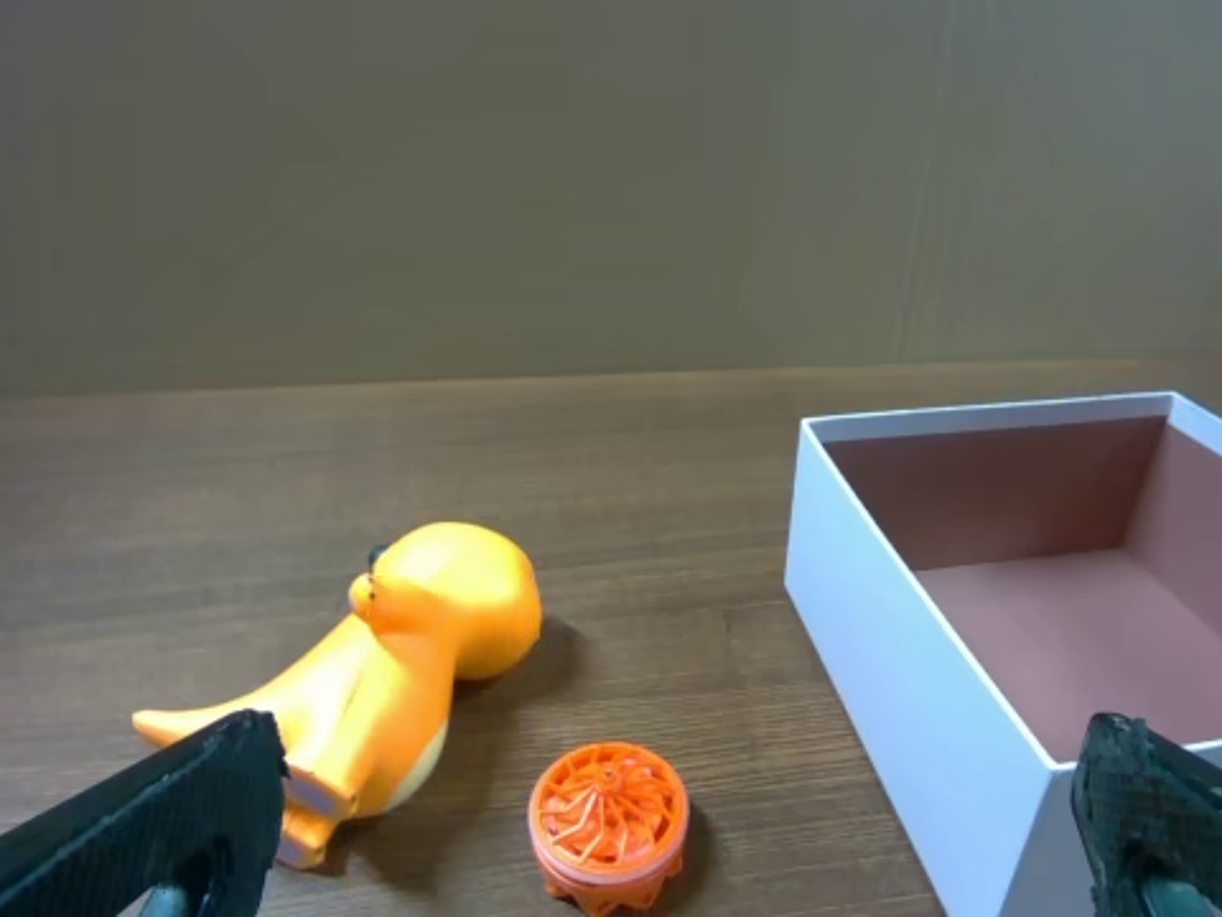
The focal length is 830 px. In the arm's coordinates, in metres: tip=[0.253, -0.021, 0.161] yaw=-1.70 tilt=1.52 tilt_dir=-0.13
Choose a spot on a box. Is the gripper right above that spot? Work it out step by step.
Box: at (1070, 559)
Going straight down, the gripper lands: below the picture
Error right in the picture ~ 0.205 m
Error up in the picture ~ 0.284 m
Picture right, in the arm's axes = (cos(yaw), sin(yaw)) = (cos(-1.70), sin(-1.70)) = (-0.129, -0.992)
Picture up, in the arm's axes = (-sin(yaw), cos(yaw)) = (0.992, -0.129)
Move = error right * picture right + error up * picture up = 0.205 * (-0.129, -0.992) + 0.284 * (0.992, -0.129) = (0.255, -0.240) m
Target = tip + move = (0.253, -0.021) + (0.255, -0.240) = (0.508, -0.261) m
Distance to move = sqrt(0.255**2 + (-0.240)**2) = 0.350 m
Lined up (within 0.02 m)? 0.350 >= 0.02, so no
